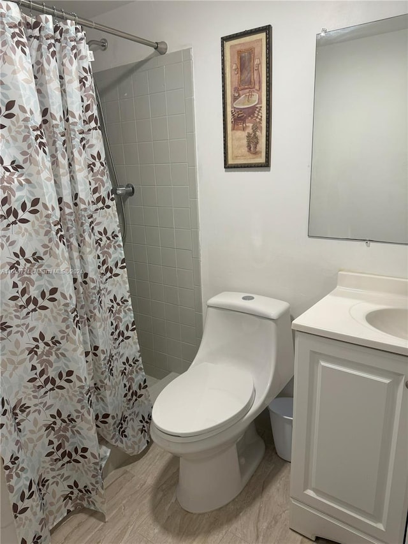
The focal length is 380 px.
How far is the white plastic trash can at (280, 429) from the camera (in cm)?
179.4
